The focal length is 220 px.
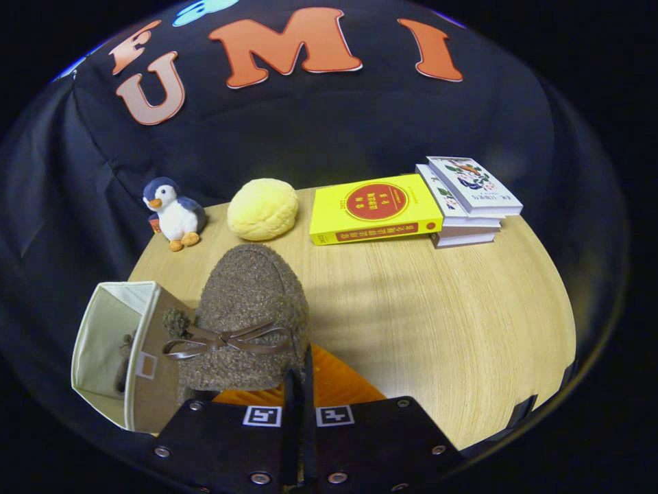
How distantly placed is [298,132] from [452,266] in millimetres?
546

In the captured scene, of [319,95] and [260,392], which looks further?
[319,95]

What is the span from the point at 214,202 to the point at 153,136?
40.0 cm

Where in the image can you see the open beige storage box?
(110, 343)

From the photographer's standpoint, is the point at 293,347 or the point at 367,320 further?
the point at 367,320

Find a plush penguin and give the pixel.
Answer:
(174, 214)

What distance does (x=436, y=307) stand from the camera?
0.338m

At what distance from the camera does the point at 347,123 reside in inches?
20.78

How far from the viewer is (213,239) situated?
53.1 cm

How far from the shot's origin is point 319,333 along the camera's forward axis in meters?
0.336

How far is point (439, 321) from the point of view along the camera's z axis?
0.319 m

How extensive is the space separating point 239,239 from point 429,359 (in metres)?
0.495

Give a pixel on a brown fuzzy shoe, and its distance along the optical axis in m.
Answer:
[246, 315], 0.118 m

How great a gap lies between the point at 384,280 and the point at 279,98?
57.3cm

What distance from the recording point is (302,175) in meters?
0.671

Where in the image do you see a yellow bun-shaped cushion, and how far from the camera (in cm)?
(262, 208), 43.7 cm

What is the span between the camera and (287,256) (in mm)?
462

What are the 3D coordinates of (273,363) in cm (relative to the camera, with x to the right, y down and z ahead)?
(-2.7, 6.8, 9.8)

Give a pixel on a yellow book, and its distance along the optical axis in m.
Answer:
(374, 208), 0.451 m

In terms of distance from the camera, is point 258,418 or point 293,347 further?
point 293,347

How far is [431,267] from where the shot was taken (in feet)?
1.305

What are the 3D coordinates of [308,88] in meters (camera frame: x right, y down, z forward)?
(-0.036, -0.474, 0.442)

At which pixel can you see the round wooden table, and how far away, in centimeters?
(438, 315), 32.6 centimeters
